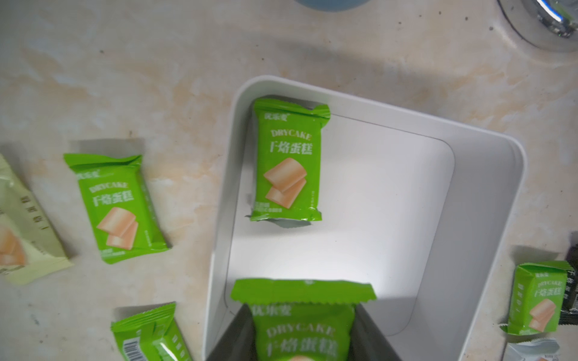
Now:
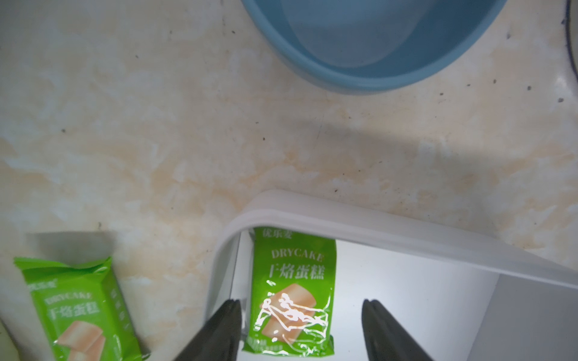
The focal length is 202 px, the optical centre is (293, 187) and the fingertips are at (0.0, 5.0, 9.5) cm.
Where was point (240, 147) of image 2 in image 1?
[244, 66]
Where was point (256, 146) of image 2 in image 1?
[257, 65]
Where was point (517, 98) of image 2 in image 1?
[458, 26]
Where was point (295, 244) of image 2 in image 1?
[289, 126]
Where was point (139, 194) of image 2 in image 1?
[163, 106]
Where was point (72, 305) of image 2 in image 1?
[111, 193]
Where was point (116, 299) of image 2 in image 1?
[145, 194]
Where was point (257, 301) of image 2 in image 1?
[261, 172]
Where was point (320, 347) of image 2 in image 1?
[310, 211]
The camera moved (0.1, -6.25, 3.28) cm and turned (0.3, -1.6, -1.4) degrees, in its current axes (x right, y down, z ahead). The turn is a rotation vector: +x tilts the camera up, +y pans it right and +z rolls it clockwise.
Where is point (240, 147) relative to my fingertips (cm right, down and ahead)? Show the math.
In image 1: (244, 66)
Lens distortion: small, but non-square pixels can throw off triangulation
Depth: about 11.9 cm
Right of the camera: about -3.1 cm
Down from the camera: about -2.2 cm
From the fingertips = (right, down, depth) - fingertips = (-3.1, -2.2, 11.9) - (0.0, 5.0, 9.5) = (-3.1, -7.2, 2.4) cm
If I closed now, would that point be between the fingertips? no
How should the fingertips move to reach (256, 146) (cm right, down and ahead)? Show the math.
In image 1: (257, 65)
Lens distortion: small, but non-square pixels can throw off triangulation
Depth: about 11.9 cm
Right of the camera = (x - centre x) * depth / focal length = (256 - 293) * 11.9 / 202 = -2.2 cm
Down from the camera = (y - centre y) * depth / focal length = (146 - 187) * 11.9 / 202 = -2.4 cm
From the fingertips = (right, down, depth) - fingertips = (-2.2, -2.4, 11.9) - (0.0, 5.0, 9.5) = (-2.2, -7.4, 2.4) cm
If I closed now, would that point be between the fingertips? no
